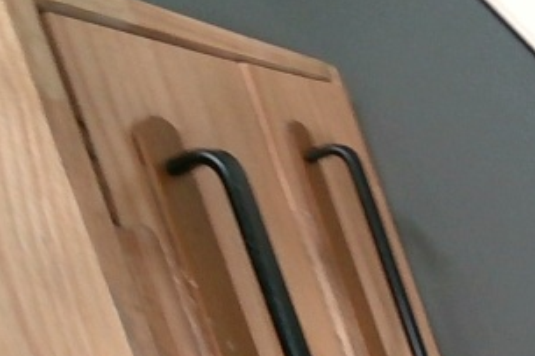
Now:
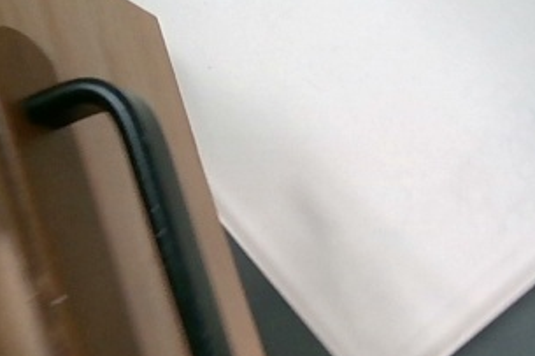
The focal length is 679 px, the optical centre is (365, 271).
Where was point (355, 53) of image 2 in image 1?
out of view
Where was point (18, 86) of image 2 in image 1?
moved
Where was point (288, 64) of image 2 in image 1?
out of view
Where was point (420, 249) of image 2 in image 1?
out of view
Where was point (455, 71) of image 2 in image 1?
out of view
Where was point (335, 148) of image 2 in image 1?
out of view
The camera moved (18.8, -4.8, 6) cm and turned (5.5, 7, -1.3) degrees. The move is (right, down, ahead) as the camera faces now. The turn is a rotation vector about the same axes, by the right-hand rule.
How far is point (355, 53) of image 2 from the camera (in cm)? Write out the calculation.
Same point in image 1: out of view, so can't triangulate
Depth ≈ 43.0 cm
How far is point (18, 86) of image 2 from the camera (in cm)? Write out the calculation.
Same point in image 1: it moved, so can't triangulate
Depth ≈ 18.6 cm
